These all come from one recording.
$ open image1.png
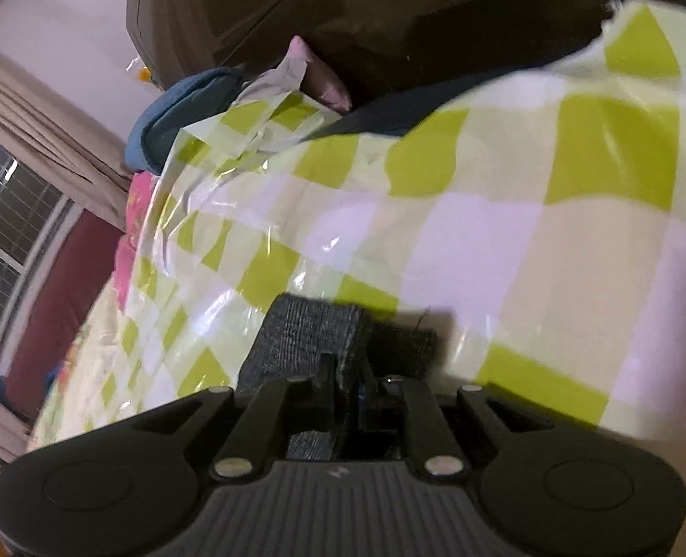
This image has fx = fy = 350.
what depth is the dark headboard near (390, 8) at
305 mm

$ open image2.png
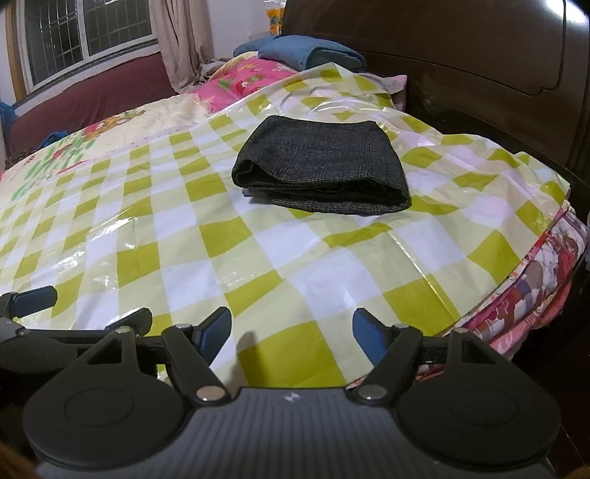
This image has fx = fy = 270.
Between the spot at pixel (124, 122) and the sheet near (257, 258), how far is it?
909 mm

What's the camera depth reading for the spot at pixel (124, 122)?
813 mm

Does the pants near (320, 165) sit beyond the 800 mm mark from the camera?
nope

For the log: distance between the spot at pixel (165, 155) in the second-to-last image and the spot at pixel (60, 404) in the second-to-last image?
805 mm

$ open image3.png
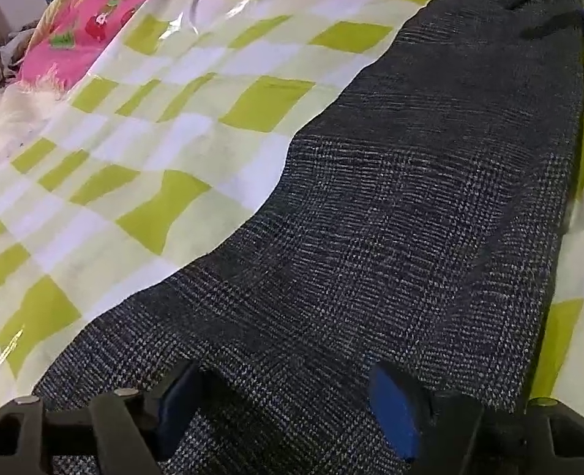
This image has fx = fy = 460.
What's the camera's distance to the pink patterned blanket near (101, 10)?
656 mm

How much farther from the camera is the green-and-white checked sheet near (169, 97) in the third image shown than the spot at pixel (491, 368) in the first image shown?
316 mm

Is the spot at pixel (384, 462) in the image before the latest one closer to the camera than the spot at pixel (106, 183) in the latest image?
yep

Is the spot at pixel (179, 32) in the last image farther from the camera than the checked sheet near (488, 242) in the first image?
yep

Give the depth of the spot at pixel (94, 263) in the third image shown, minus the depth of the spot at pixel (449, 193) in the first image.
111 mm

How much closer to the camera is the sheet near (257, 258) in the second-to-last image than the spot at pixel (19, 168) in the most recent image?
174 mm

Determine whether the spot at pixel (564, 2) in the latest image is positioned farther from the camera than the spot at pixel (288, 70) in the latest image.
nope

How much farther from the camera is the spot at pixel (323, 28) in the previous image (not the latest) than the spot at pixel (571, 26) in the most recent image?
595 mm

